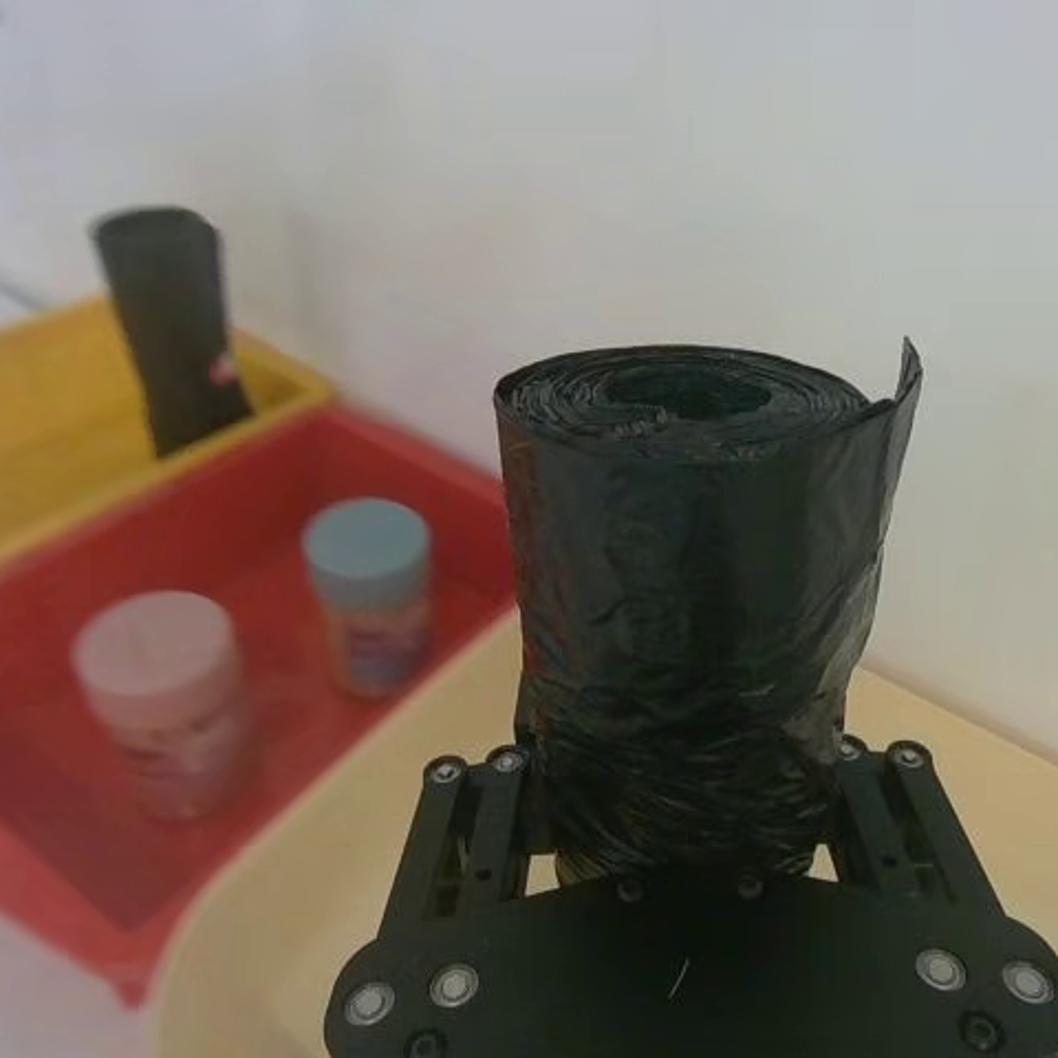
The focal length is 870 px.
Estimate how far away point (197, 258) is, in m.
0.381
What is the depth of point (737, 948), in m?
0.107
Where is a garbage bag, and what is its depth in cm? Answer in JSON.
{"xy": [699, 494], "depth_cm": 9.5}
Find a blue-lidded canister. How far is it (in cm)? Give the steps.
Pixel: (364, 545)
Edges: (366, 499), (366, 695)
Size in pixels = 695 - 499 = 196 px
Actual size ≈ 8.7 cm
Distance from the camera = focal length * actual size / size in pixels = 870 * 8.7 / 196 = 38.6 cm
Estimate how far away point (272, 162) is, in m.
0.426
